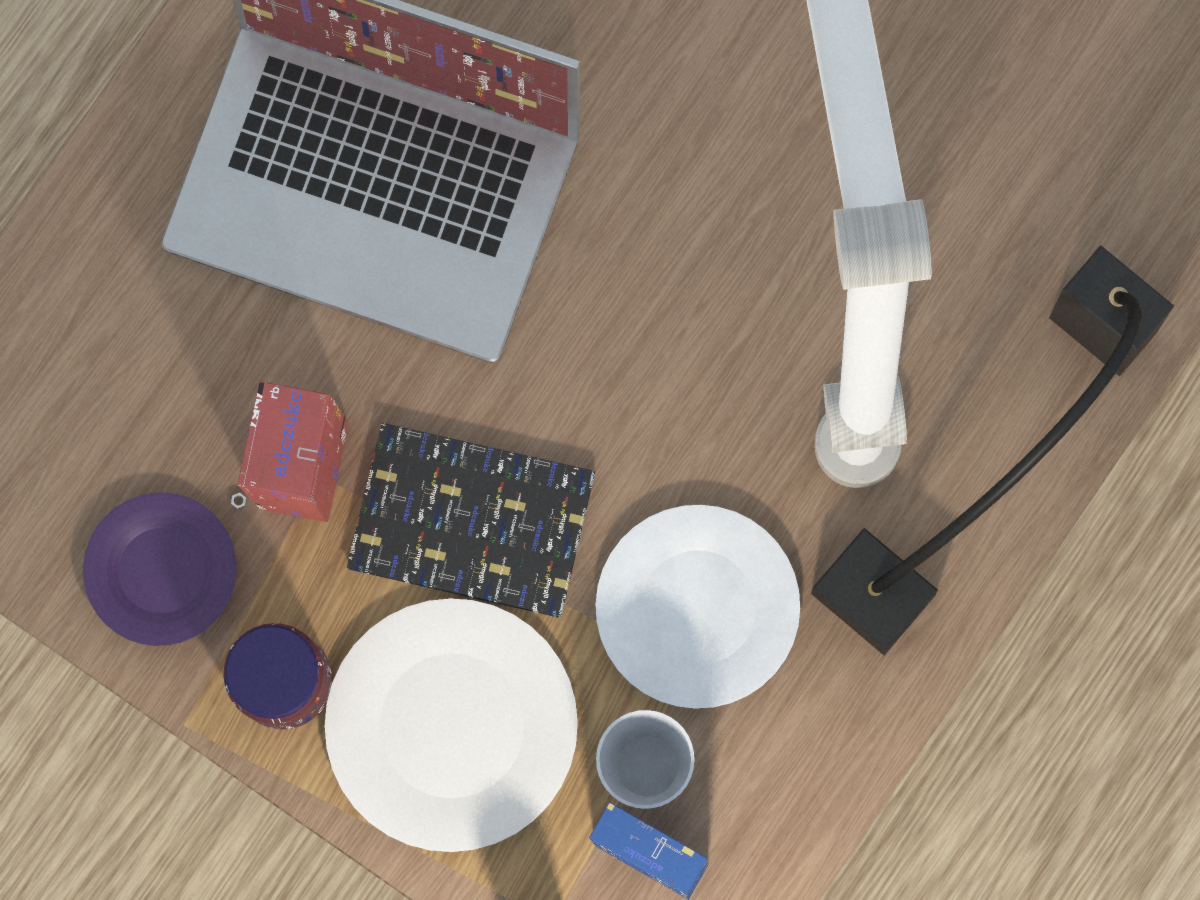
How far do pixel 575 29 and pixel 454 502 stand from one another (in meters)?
0.459

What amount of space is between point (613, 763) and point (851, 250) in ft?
2.681

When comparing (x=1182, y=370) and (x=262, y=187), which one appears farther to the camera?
(x=1182, y=370)

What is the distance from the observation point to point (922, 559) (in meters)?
3.464

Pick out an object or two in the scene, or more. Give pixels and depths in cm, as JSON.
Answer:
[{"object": "plate", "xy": [697, 606], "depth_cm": 359.2}, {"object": "box", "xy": [293, 451], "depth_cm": 345.1}]

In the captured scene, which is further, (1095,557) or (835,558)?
(1095,557)

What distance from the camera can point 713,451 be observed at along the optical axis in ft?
11.864

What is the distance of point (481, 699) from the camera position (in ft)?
11.766

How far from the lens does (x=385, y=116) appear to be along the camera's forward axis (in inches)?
143.94

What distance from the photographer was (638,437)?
362.0 centimetres

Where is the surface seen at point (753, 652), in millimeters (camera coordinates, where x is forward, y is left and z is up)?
(3579, -139, -184)

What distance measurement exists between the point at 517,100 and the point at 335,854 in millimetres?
1017

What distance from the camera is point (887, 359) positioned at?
10.355ft

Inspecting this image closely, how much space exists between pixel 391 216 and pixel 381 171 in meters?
0.044

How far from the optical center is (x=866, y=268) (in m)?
2.883

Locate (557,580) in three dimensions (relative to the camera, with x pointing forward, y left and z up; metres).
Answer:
(3.588, 0.039, -0.119)

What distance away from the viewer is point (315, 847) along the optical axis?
4.243 metres
